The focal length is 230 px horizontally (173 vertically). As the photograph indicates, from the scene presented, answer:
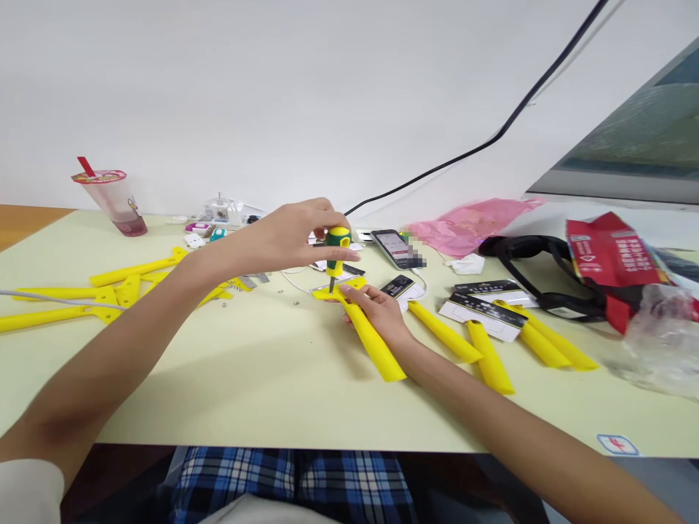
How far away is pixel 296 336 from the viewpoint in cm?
36.1

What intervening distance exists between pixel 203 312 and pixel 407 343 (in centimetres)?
32.1

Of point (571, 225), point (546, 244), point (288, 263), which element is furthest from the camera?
point (571, 225)

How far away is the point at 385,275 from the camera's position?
55.0cm

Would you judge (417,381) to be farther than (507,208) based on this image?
No

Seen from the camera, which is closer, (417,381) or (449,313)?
(417,381)

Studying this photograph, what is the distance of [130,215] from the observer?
0.407m

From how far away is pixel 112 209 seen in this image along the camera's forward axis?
380mm

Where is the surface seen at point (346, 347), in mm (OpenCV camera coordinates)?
(-8, 178, 375)

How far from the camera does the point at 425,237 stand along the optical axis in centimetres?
70.4

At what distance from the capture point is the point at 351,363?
35.5 cm

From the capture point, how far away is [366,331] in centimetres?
33.7

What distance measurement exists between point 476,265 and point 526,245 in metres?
0.113

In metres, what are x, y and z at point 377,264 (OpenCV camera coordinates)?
(0.060, 0.007, 0.581)

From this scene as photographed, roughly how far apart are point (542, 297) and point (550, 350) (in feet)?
0.477

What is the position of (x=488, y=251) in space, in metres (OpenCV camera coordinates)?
(0.325, -0.032, 0.679)

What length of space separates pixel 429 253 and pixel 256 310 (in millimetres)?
479

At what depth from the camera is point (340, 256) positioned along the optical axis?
0.257 m

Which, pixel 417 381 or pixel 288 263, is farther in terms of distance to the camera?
pixel 417 381

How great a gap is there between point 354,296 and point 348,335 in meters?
0.098

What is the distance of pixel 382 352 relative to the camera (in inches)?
12.72

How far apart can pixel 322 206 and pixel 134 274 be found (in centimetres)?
39.1

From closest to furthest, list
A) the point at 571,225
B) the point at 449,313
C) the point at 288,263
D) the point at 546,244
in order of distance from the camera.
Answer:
the point at 288,263
the point at 449,313
the point at 546,244
the point at 571,225
